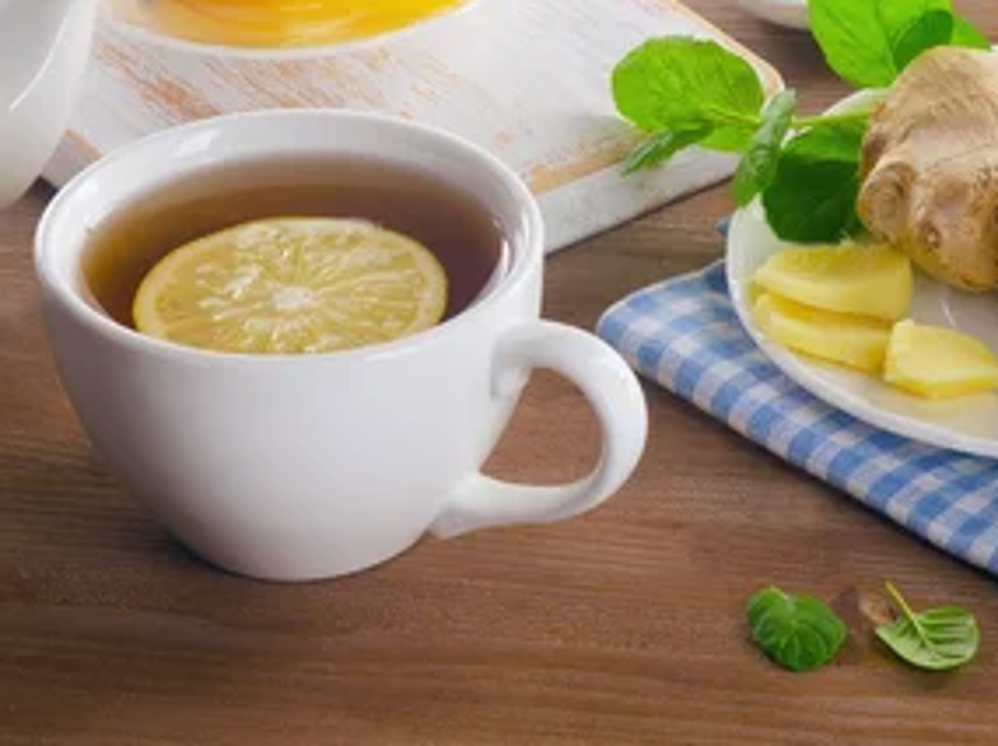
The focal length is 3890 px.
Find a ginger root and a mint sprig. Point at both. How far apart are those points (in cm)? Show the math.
Ginger root: pixel (971, 169), depth ≈ 84.6 cm
Mint sprig: pixel (765, 127), depth ≈ 89.2 cm
Offset in the image plane ≈ 4.0 cm
Depth offset = 89.2 − 84.6 = 4.6 cm
Total distance = √(offset in the image plane² + depth offset²) = √(4.0² + 4.6²) = 6.1 cm
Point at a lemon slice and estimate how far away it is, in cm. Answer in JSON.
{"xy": [292, 288], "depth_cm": 78.1}
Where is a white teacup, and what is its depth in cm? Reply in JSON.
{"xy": [323, 408], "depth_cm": 75.4}
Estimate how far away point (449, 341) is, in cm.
75.5
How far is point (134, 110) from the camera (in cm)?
97.6
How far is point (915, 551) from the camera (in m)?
0.816
